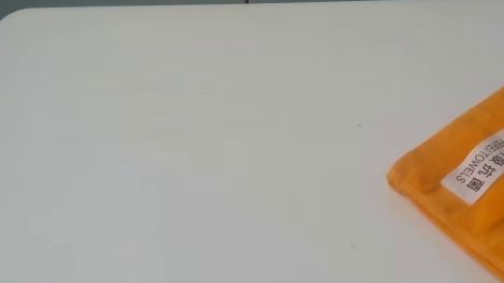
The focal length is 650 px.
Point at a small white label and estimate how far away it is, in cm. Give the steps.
Pixel: (500, 151)
Edge pixels: (472, 150), (497, 179)
Size in the image = sqrt((497 - 472)^2 + (179 - 150)^2) = 38 px
Real size: about 2.9 cm
Depth = focal length * real size / size in the image = 650 * 2.9 / 38 = 49.6 cm
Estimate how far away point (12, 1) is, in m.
0.78
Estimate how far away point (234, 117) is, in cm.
55.2
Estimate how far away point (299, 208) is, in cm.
48.6
